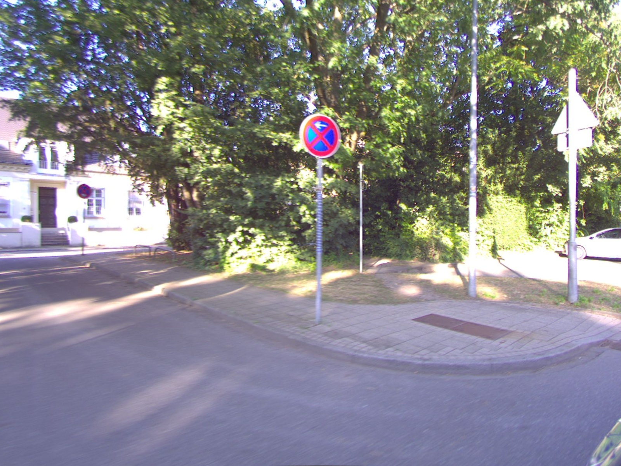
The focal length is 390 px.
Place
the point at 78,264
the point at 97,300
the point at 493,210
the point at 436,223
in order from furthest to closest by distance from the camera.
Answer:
the point at 493,210 > the point at 436,223 > the point at 78,264 > the point at 97,300

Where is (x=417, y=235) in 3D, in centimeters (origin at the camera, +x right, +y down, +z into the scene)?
(407, 10, 1450)

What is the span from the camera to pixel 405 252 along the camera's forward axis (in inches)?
583

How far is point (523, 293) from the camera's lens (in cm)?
790

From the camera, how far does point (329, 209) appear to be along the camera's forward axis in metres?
10.8

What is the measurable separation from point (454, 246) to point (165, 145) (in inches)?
414

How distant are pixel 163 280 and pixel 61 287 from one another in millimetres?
2019

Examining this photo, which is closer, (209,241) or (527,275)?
(527,275)

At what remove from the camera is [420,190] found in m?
16.2

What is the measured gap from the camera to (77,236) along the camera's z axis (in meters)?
25.6

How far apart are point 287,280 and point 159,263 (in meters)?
5.17

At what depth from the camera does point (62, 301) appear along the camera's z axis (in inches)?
276

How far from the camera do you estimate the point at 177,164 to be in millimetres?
11819

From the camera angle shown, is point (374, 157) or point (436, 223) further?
point (436, 223)

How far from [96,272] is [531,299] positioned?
1078 centimetres

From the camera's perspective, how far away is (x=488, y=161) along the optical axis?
16.3 m

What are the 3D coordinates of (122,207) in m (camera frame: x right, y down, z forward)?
(-14.46, -1.93, 30.10)

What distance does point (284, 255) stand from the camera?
1127 cm

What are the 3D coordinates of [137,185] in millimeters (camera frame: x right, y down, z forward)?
(-7468, -1971, 16872)

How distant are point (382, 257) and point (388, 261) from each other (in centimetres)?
127

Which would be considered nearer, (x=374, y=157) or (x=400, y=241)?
(x=374, y=157)

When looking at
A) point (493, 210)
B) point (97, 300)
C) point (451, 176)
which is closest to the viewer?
point (97, 300)

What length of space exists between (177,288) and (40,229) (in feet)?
81.3
